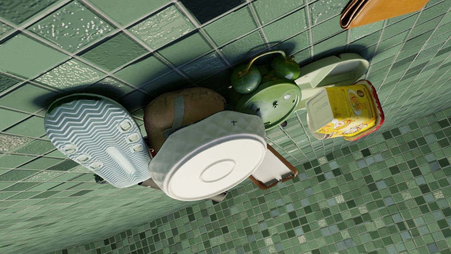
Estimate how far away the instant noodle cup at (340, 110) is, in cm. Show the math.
Edges: (307, 111), (383, 111)
Actual span across the line of sight ≈ 16.4 cm
Span in the image = 383 - 307 = 76 px
Focal length ≈ 320 px
Distance from the camera = focal length × actual span / span in the image = 320 × 16.4 / 76 = 69.1 cm
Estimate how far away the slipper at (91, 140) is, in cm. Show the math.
Edges: (46, 111), (151, 176)
Actual span across the line of sight ≈ 19.3 cm
Span in the image = √((151 - 46)² + (176 - 111)²) = 123 px
Distance from the camera = focal length × actual span / span in the image = 320 × 19.3 / 123 = 50.2 cm
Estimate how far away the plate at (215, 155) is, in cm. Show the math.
Edges: (151, 178), (265, 127)
Actual span across the line of sight ≈ 20.3 cm
Span in the image = √((265 - 151)² + (178 - 127)²) = 125 px
Distance from the camera = focal length × actual span / span in the image = 320 × 20.3 / 125 = 52.0 cm
